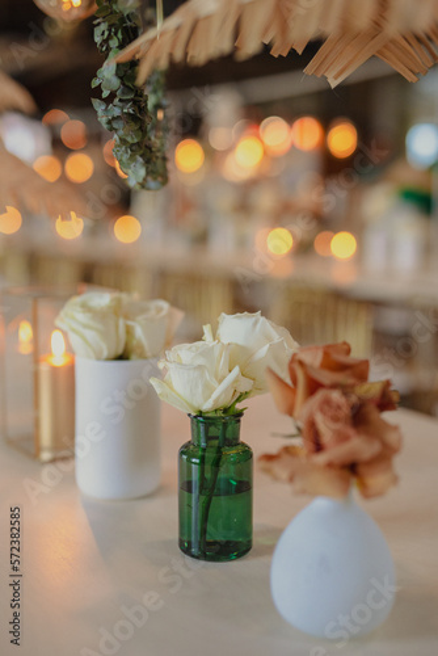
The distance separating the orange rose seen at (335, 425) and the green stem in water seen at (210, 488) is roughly 16 cm.
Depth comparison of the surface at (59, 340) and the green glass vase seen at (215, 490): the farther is the surface at (59, 340).
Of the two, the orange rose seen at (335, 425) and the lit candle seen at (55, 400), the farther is the lit candle.
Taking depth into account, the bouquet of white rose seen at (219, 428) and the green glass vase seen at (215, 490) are 4 cm apart.
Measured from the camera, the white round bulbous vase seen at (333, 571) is 69 cm away.
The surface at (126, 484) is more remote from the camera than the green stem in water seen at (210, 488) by 12 cm.
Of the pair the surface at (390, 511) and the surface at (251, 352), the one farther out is the surface at (390, 511).
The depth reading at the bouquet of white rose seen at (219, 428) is 78 cm.
